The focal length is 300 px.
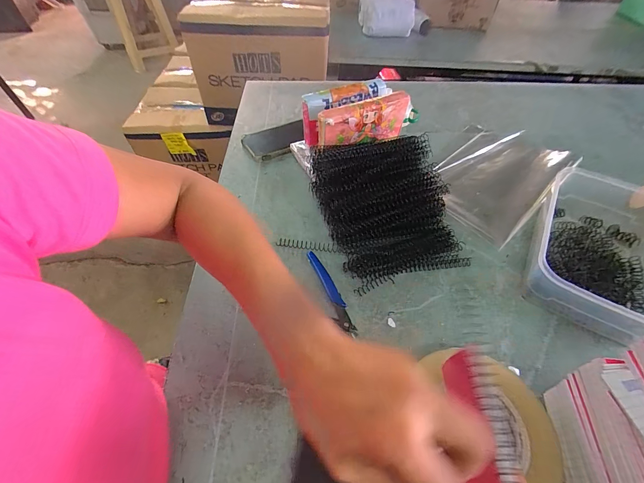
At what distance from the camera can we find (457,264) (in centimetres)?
41.8

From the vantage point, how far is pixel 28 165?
6.80 inches

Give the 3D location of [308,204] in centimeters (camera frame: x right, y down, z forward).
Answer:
(-2.2, -5.9, 48.2)

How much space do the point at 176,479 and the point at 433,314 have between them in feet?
1.03

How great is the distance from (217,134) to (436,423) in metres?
1.35

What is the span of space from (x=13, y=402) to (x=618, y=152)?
0.97 metres

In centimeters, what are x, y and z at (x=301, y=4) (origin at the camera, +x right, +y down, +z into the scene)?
(-7.7, -90.8, 115.2)

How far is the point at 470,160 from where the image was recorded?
1.896 feet

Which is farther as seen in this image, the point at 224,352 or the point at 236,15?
the point at 236,15

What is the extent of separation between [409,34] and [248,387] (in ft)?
5.48

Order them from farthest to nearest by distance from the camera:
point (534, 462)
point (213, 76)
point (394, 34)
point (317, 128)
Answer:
point (394, 34) > point (213, 76) > point (317, 128) > point (534, 462)

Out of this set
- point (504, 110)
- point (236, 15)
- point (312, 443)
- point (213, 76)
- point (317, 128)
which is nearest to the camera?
point (312, 443)

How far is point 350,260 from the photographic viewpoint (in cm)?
40.5

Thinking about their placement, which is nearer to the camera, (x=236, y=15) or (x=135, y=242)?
(x=236, y=15)

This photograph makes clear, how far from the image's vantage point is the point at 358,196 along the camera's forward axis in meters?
0.41

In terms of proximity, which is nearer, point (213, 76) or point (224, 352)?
point (224, 352)

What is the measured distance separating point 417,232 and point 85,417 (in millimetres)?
392

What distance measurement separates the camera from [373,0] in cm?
136.4

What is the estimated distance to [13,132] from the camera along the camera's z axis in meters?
0.17

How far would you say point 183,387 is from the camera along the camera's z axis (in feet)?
1.04

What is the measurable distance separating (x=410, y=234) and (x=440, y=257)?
0.170ft

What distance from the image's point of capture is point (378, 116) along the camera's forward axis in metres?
0.48

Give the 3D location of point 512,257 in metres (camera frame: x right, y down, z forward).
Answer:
(0.275, 0.023, 0.434)
